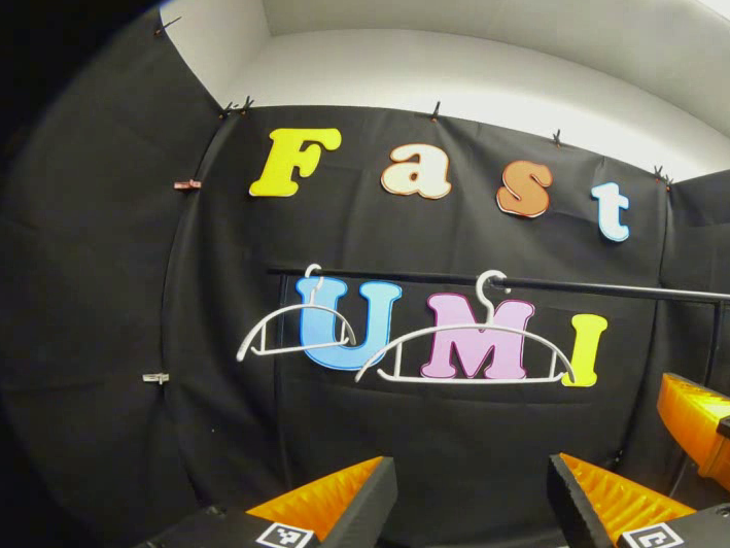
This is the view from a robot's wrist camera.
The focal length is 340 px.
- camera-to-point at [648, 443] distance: 75.1 centimetres.
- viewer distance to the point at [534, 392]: 91.4 centimetres.
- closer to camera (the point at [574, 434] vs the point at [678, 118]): The point at [574, 434].
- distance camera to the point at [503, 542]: 81.7 centimetres.
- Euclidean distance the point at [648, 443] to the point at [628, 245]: 93.4 centimetres.
